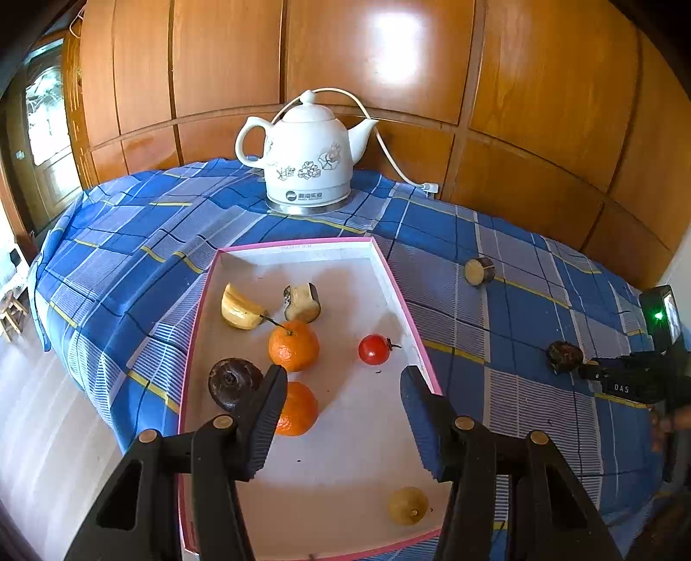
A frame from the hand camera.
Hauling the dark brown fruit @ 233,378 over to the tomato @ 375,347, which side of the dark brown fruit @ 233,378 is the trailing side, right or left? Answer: left
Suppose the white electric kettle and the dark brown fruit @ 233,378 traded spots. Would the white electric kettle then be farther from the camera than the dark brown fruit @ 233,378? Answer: no
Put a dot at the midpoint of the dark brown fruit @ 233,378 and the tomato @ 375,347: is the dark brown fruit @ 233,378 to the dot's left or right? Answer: left
